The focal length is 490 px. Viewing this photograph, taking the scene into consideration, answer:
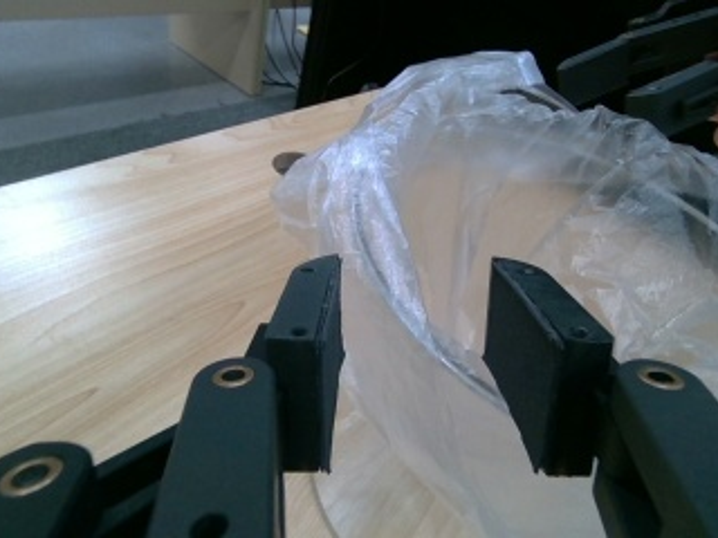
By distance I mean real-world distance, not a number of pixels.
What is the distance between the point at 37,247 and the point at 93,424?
0.139 metres

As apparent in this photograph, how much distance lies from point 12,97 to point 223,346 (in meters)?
1.759

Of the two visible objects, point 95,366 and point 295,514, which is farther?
point 95,366

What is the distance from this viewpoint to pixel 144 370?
27.0 centimetres

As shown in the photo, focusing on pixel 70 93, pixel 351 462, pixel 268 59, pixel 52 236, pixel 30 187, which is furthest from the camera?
pixel 268 59

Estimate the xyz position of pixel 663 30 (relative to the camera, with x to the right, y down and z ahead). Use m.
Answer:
(0.159, -0.125, 0.248)

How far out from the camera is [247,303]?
0.320 m

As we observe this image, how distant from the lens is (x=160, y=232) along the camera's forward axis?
1.151ft

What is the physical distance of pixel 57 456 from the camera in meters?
0.056

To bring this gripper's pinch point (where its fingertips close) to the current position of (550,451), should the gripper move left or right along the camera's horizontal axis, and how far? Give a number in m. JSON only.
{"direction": "right", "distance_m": 0.018}

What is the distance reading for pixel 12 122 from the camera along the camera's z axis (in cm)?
149.5

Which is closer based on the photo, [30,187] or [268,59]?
[30,187]

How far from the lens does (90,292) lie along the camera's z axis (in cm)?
30.0

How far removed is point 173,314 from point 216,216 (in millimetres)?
103

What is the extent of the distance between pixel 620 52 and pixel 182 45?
2.261m

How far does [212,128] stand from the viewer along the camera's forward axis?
1.731 metres

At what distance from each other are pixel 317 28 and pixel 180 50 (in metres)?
0.961

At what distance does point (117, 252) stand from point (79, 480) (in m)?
0.307

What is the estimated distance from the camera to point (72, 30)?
6.672 ft

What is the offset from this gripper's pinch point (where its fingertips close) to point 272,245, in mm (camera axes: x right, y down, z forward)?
(-77, -25, 255)

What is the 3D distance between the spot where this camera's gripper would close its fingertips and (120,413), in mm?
201

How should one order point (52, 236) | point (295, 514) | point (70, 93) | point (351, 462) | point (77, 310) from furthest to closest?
point (70, 93)
point (52, 236)
point (77, 310)
point (351, 462)
point (295, 514)

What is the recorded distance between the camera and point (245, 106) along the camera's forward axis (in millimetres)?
1898

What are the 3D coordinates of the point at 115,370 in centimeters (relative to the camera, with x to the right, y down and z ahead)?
(-13.1, 5.5, 26.6)

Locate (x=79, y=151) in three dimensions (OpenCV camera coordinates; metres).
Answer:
(-0.830, -0.351, 1.464)

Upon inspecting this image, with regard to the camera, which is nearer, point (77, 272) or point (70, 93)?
point (77, 272)

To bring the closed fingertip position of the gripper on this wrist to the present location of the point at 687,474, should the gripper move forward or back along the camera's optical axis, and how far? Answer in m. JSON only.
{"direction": "back", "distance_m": 0.065}
